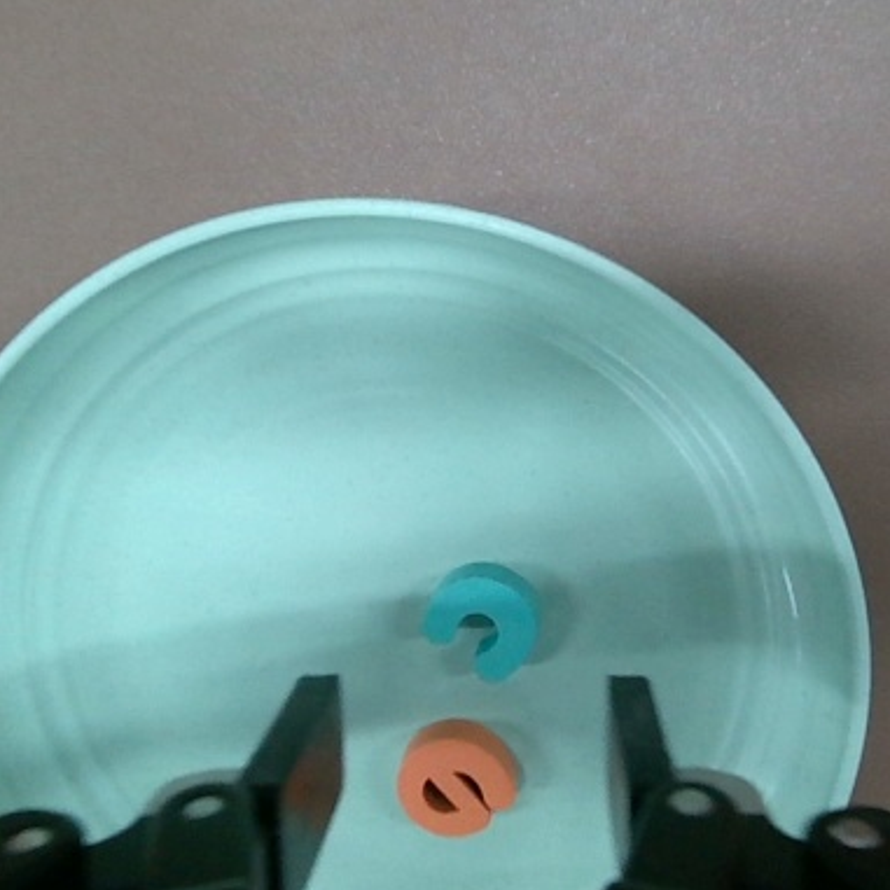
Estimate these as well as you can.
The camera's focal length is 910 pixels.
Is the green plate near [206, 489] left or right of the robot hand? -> left
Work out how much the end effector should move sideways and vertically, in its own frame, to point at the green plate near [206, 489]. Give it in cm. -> left: 6.0; up: 3.6
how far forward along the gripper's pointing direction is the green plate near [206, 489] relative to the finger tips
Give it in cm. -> 3.6
